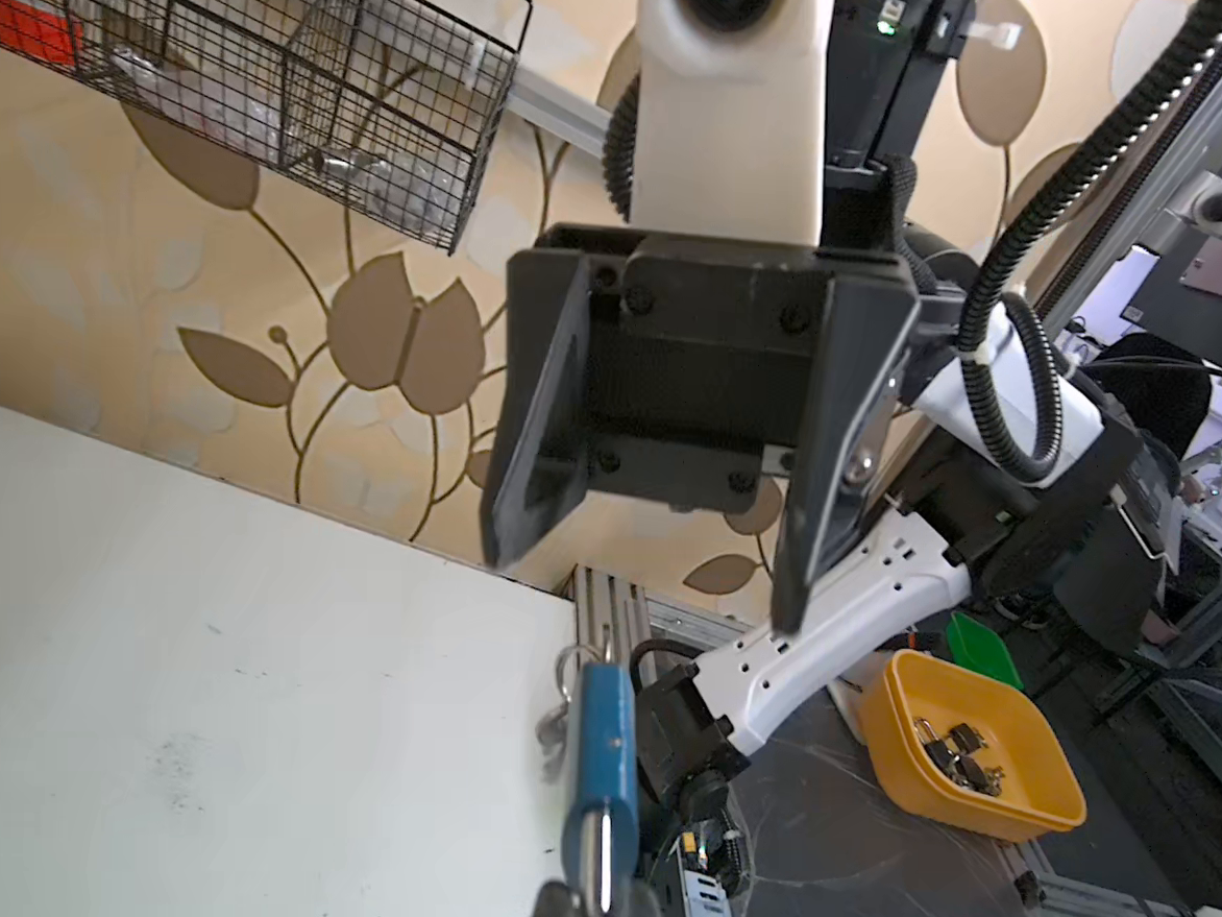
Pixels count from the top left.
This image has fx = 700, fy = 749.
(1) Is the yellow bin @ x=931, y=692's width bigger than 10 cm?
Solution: Yes.
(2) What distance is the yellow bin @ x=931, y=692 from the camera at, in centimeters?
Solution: 83.4
